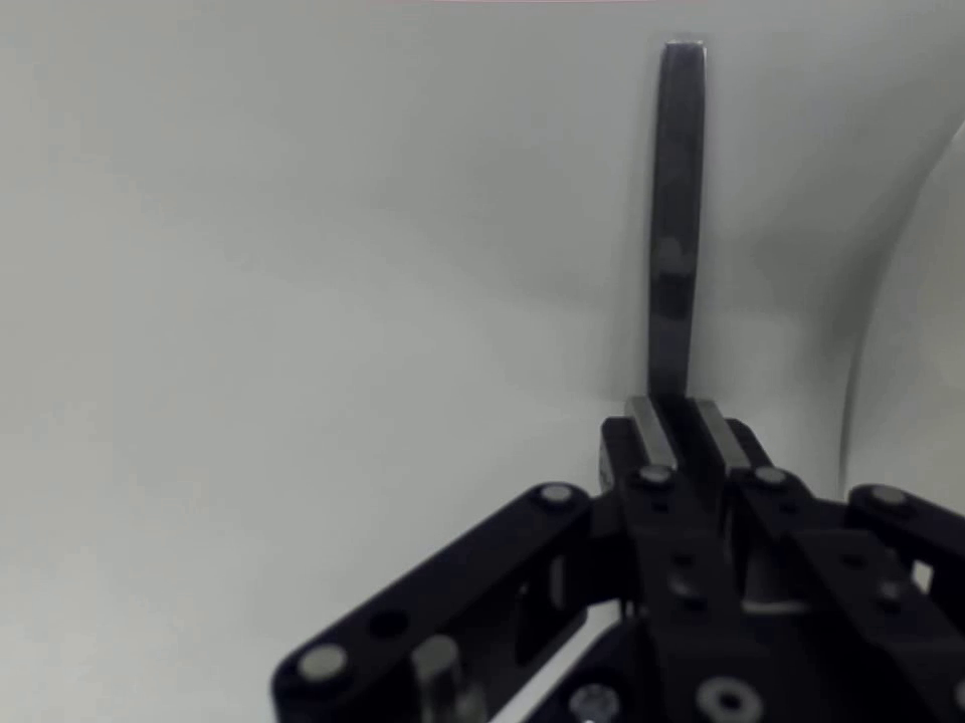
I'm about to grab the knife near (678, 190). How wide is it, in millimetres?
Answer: 12 millimetres
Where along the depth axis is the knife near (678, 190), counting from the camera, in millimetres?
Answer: 162 millimetres
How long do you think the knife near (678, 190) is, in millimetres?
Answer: 82 millimetres
